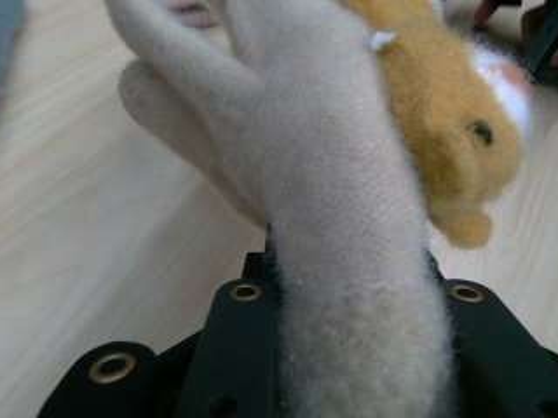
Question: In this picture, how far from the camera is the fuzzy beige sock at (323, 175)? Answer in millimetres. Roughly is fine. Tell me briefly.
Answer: 71 millimetres from the camera.

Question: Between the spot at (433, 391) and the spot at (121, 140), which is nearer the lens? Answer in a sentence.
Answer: The spot at (433, 391) is closer.

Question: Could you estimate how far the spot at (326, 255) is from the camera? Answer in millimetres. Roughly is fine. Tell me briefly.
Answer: 72 millimetres, roughly.

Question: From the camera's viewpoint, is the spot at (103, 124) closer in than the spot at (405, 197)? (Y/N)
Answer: N

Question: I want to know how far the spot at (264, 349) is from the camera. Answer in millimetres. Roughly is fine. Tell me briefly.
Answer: Roughly 62 millimetres.

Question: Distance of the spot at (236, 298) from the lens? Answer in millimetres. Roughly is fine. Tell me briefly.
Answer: Looks like 78 millimetres.

